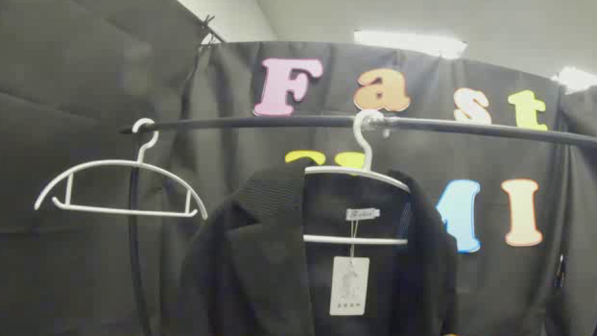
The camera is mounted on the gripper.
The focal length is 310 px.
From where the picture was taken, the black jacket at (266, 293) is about 288 millimetres away.
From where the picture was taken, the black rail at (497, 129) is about 350 millimetres away.
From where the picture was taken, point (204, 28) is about 1431 millimetres away.
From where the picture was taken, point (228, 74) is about 1342 millimetres away.
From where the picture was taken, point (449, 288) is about 356 millimetres away.
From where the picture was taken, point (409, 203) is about 434 millimetres away.
